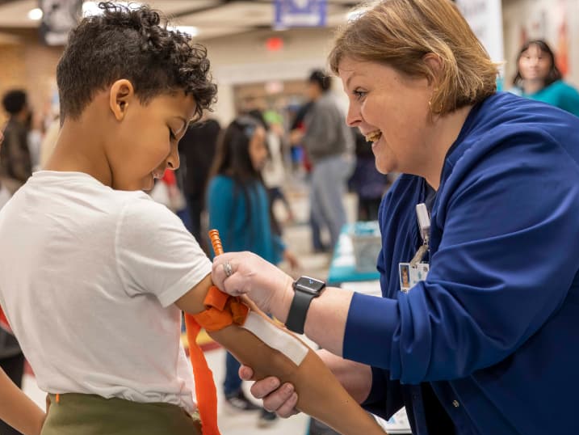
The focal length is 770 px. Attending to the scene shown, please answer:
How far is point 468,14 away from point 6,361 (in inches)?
126

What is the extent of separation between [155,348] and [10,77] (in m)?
15.0

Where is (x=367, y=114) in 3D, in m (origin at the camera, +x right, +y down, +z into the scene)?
(0.14, -0.18, 1.37)

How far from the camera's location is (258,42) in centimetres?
1863

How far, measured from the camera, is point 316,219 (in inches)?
339

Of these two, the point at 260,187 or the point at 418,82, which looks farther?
the point at 260,187

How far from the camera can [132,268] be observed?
1.11 meters

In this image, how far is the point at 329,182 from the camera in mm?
8040

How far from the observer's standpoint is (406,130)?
1370 mm

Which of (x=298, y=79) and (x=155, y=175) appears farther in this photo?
(x=298, y=79)

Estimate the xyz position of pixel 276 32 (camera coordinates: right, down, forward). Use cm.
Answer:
(-31, -444, 1850)

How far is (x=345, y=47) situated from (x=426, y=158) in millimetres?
252

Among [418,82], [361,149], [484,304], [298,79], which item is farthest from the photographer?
[298,79]

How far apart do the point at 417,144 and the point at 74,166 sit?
599 mm

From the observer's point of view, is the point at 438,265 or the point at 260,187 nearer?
the point at 438,265

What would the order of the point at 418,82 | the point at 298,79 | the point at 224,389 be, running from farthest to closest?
the point at 298,79, the point at 224,389, the point at 418,82

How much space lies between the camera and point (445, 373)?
113 centimetres

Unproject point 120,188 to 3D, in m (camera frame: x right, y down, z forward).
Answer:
(-0.27, -0.05, 1.21)

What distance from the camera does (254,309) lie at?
4.08ft

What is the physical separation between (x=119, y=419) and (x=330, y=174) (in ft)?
22.8

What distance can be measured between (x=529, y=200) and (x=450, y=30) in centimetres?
38

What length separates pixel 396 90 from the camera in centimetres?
134

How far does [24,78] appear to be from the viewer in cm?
1459
